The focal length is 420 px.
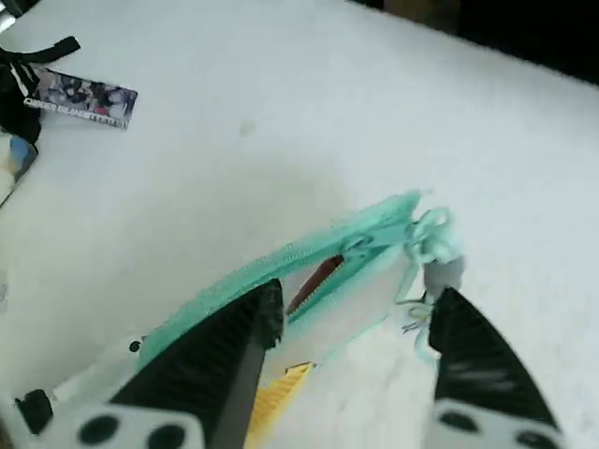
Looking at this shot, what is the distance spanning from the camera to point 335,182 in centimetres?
39.6

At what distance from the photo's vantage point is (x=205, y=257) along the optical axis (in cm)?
38.3

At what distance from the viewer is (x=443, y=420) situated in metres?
0.076

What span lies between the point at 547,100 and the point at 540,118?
0.022 m

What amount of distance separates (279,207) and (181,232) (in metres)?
0.095

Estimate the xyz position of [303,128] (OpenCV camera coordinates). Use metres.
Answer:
(-0.005, -0.097, 0.424)

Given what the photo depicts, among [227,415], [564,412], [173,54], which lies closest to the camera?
[227,415]

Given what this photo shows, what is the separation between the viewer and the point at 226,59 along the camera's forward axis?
46.9cm

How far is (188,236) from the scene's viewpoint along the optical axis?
393 mm

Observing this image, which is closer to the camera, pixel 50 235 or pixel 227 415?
pixel 227 415

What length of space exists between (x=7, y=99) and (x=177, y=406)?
444 millimetres

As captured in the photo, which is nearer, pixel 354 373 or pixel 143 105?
pixel 354 373

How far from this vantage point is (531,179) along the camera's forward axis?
375 mm

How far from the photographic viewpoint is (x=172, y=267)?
383 millimetres

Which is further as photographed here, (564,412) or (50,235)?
(50,235)

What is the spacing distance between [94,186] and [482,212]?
0.372 metres

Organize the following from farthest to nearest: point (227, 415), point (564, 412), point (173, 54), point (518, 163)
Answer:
point (173, 54) → point (518, 163) → point (564, 412) → point (227, 415)

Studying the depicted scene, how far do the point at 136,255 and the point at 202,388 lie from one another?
0.333 m

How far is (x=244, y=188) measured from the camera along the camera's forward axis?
0.405 meters

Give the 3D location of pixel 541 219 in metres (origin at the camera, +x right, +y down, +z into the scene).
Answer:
(0.197, -0.005, 0.359)

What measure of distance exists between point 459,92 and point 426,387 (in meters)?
0.280

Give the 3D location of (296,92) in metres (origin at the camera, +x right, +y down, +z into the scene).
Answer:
(-0.013, -0.139, 0.442)

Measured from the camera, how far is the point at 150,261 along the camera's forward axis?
0.388 m
